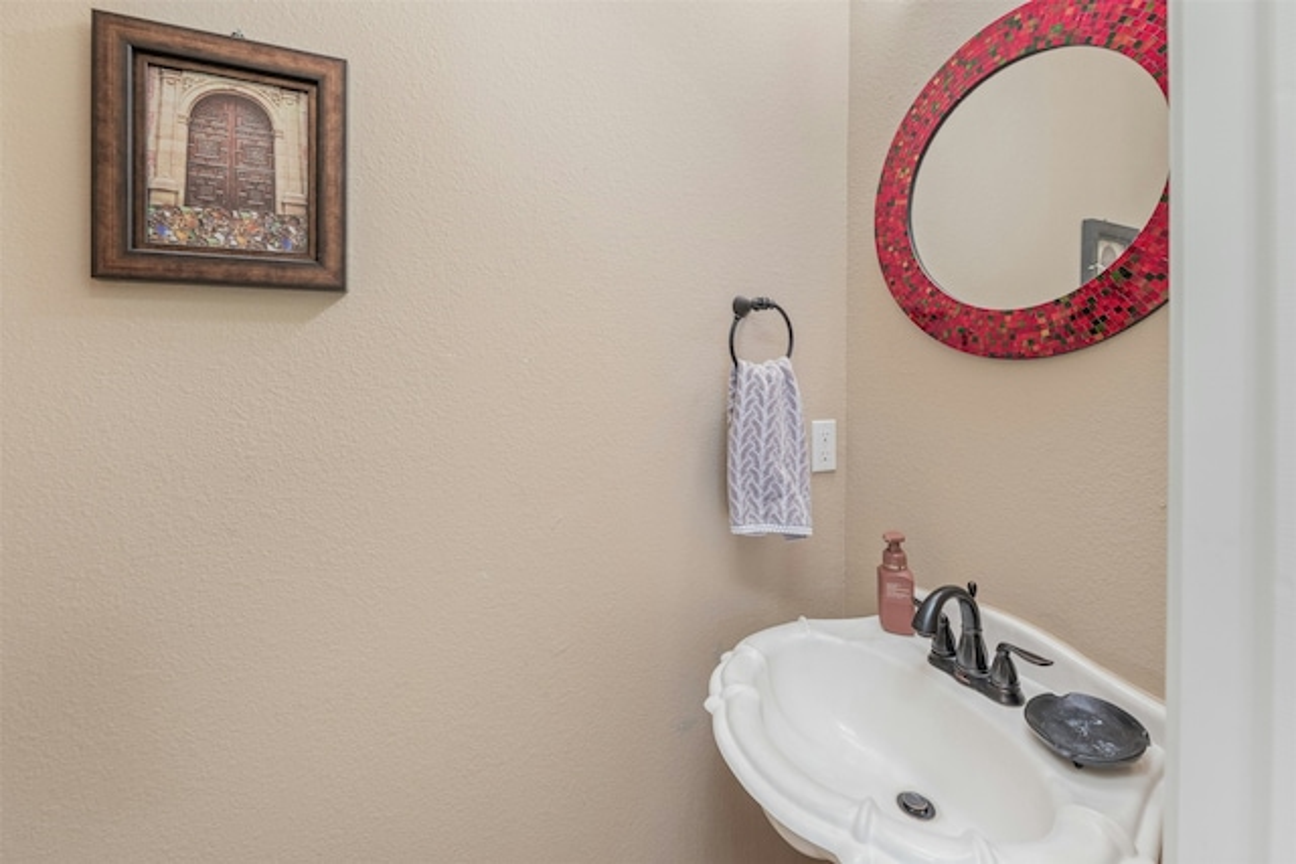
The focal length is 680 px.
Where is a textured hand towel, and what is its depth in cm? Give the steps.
Position in the image: (768, 452)
Edges: (762, 363), (772, 533)
Size in the image = √((772 − 762)² + (533 − 363)²) = 170 px
True size ≈ 29.2 cm
Distance = focal length × true size / size in the image = 680 × 29.2 / 170 = 116.8 cm
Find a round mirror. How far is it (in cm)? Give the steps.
Position in the image: (1039, 177)
Edges: (936, 282), (1143, 69)
Size in the image = √((1143 − 936)² + (282 − 69)²) = 297 px
True size ≈ 44.8 cm
Distance = focal length × true size / size in the image = 680 × 44.8 / 297 = 102.6 cm
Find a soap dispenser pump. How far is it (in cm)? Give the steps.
Position in the image: (896, 587)
Edges: (892, 531), (900, 634)
Size in the image = √((900 − 892)² + (634 − 531)²) = 103 px
True size ≈ 17.9 cm
Distance = focal length × true size / size in the image = 680 × 17.9 / 103 = 118.2 cm
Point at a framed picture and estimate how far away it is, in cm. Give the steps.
Position in the image: (215, 158)
Edges: (92, 41), (345, 280)
Size in the image = √((345 − 92)² + (280 − 41)²) = 348 px
True size ≈ 46.0 cm
Distance = focal length × true size / size in the image = 680 × 46.0 / 348 = 89.9 cm
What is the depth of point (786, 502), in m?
1.168
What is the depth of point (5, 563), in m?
0.850
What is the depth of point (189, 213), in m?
0.896
